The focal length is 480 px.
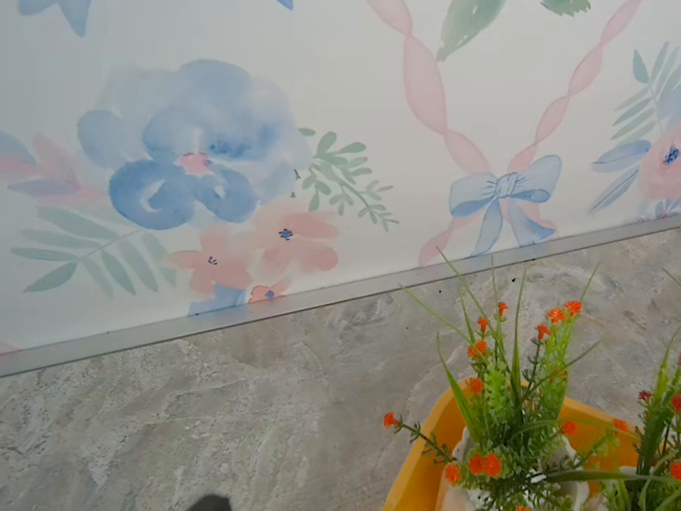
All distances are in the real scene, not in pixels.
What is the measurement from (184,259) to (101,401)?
11.7 centimetres

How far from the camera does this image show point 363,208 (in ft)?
1.56

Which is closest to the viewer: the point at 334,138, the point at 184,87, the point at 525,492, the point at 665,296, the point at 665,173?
the point at 525,492

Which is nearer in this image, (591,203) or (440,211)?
(440,211)

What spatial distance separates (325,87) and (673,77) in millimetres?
388

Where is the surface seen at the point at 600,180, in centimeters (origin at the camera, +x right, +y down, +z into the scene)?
(31.7, -8.7, 52.5)

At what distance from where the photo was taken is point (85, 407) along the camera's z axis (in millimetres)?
425

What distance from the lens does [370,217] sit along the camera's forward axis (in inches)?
19.03

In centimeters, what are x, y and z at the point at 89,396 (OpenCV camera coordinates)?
(-18.2, 10.0, 43.2)

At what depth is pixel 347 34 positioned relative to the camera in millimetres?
376

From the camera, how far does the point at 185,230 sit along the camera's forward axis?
0.45 meters

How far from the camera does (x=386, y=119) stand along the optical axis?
1.391 feet

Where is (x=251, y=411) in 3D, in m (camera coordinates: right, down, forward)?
(-0.063, 0.115, 0.410)

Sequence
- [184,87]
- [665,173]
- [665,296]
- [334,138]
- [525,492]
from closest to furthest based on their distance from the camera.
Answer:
[525,492] → [184,87] → [334,138] → [665,296] → [665,173]

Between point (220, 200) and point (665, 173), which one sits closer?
point (220, 200)

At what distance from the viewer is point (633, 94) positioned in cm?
45.8

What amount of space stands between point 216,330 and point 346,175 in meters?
0.17

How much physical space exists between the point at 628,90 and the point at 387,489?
440 millimetres

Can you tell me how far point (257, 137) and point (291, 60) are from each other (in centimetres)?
6.5

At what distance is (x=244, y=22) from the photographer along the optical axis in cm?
36.0

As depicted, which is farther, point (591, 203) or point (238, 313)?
point (591, 203)

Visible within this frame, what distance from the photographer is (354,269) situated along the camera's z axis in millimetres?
519

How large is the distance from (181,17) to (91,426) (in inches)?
11.13
